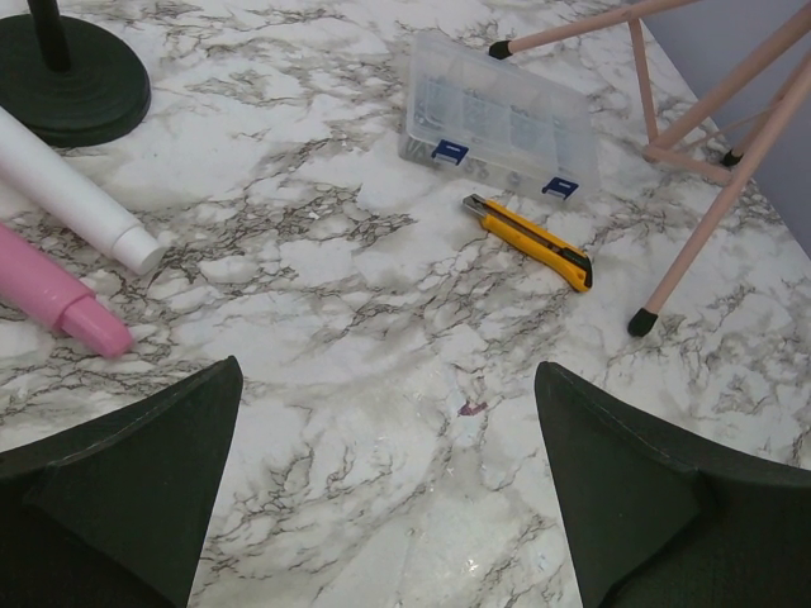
From the wrist camera's view, which side of the pink microphone faces away from the gripper: left or right?
left

If a pan meant to centre the pink microphone went the right way but far too far, which edge of the view would the pink microphone drift toward, right or left?
right

